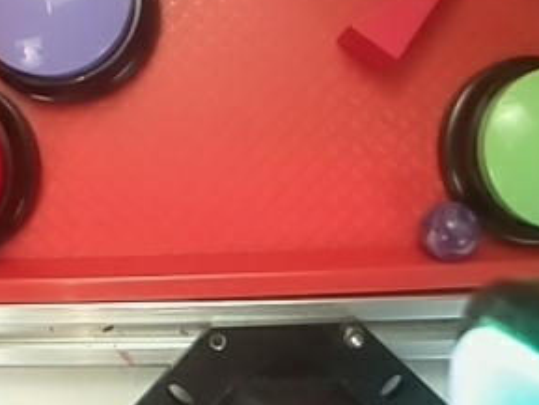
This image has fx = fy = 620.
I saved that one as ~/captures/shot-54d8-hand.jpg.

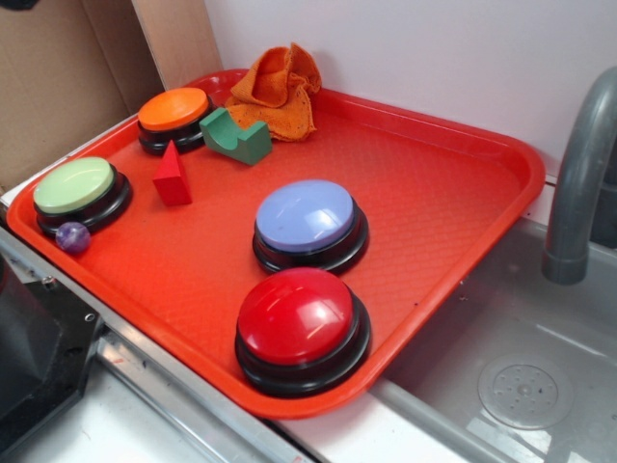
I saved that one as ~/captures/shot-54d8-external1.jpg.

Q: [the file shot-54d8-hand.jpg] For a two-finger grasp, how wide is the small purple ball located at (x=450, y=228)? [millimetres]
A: 26 mm or so.
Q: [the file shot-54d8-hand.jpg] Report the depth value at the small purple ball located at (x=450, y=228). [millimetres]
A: It's roughly 269 mm from the lens.
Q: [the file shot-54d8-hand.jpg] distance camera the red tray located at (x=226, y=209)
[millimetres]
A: Close to 289 mm.
